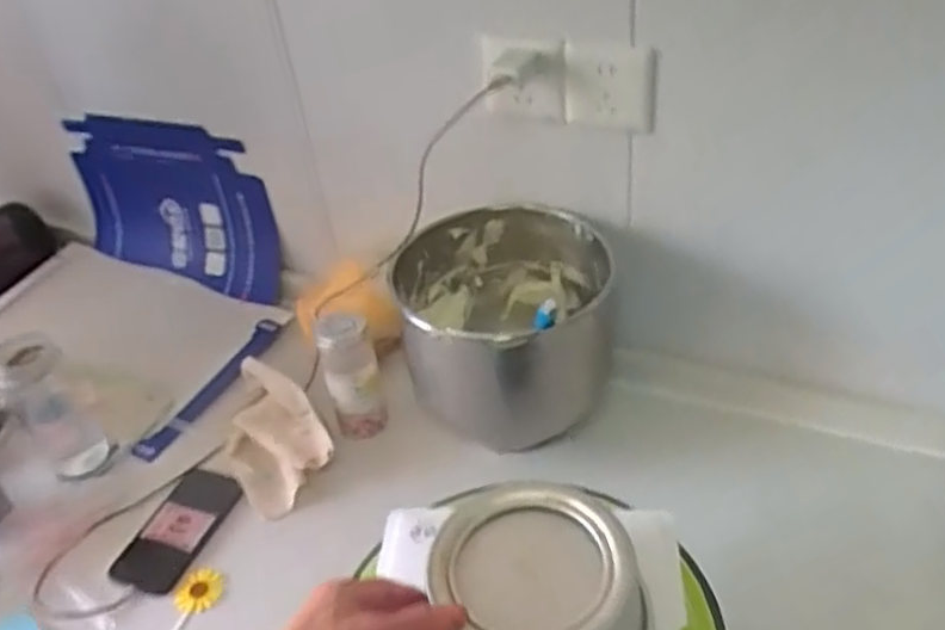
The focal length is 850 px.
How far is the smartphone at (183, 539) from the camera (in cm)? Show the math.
Edges: (225, 475), (134, 587)
Actual span parallel to the image plane ≈ 15.0 cm
Apparent span = √((225 − 134)² + (587 − 475)²) = 144 px
Distance from the camera = focal length × actual span ÷ apparent span = 850 × 15.0 ÷ 144 = 88.5 cm
